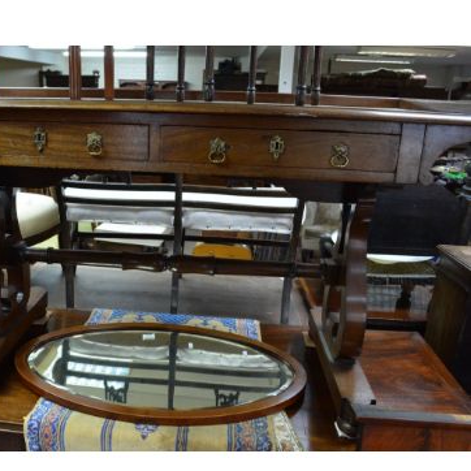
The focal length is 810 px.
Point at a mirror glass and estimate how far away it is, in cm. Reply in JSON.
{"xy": [160, 368], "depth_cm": 224.4}
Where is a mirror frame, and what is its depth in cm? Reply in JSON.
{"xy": [155, 411], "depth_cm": 201.3}
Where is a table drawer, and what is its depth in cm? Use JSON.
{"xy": [281, 147], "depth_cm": 188.2}
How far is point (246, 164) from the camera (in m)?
1.91
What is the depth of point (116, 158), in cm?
193.7
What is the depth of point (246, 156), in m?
1.90
